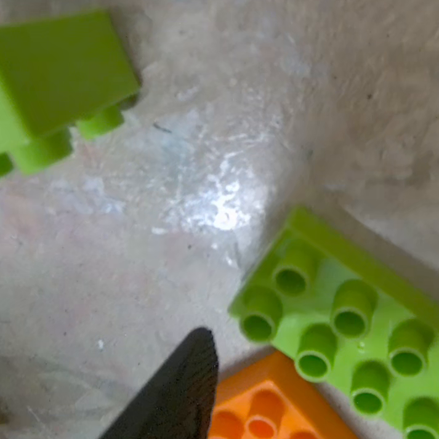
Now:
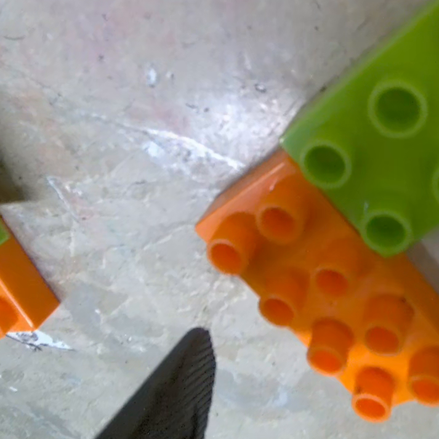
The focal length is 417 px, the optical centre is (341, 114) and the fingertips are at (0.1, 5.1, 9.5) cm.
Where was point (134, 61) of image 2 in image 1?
[88, 336]
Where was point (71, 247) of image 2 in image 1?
out of view
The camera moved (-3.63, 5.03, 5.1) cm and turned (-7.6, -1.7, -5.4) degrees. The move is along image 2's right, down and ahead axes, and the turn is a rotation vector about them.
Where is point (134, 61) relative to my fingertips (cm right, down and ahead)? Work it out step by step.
Same point in image 1: (88, 336)
Lens distortion: small, but non-square pixels can throw off triangulation
Depth by eye ≈ 9.0 cm
Right of the camera = (x − centre x) × depth ÷ focal length = (134 − 341) × 9.0 ÷ 417 = -4.5 cm
Down from the camera = (y − centre y) × depth ÷ focal length = (61 − 114) × 9.0 ÷ 417 = -1.1 cm
From the fingertips = (right, down, depth) − fingertips = (-4.5, -1.1, 9.0) − (0.1, 5.1, 9.5) = (-4.6, -6.2, -0.5) cm
Is that point where the fingertips would close? no
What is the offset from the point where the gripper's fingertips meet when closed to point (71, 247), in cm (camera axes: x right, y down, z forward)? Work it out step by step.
Same point in image 1: out of view, so can't triangulate
Depth by eye ≈ 12.1 cm
Right of the camera ≈ -7.9 cm
Down from the camera ≈ 3.6 cm
From the fingertips = (right, down, depth) − fingertips = (-7.9, 3.6, 12.1) − (0.1, 5.1, 9.5) = (-8.0, -1.5, 2.6) cm
Is that point where the fingertips would close? no
